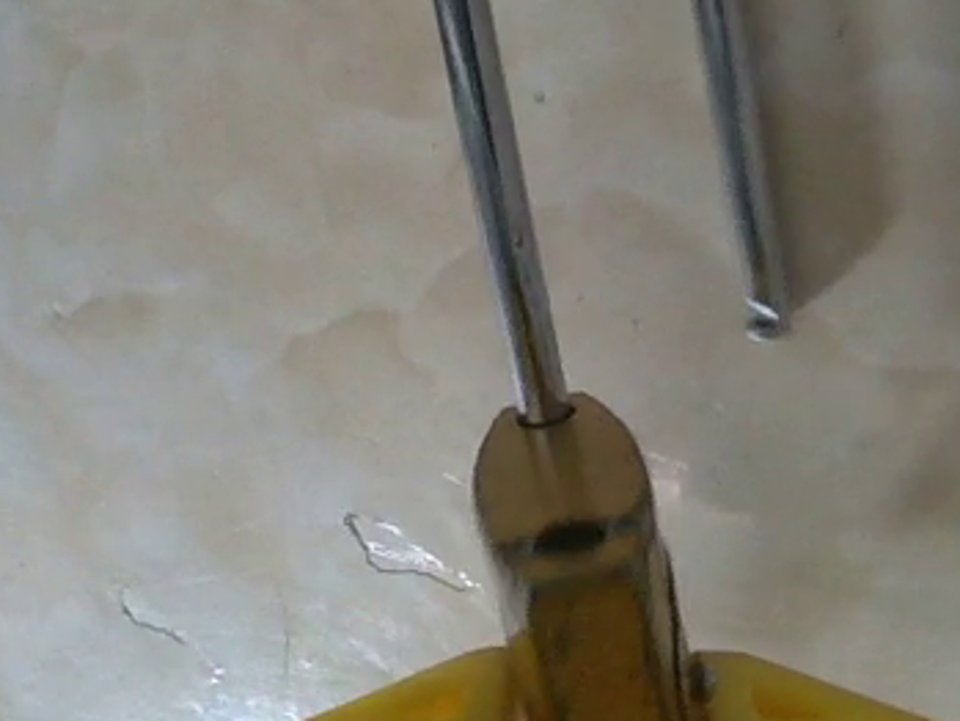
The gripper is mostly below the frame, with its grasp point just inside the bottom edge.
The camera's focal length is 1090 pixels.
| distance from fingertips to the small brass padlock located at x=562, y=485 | 2.6 cm |
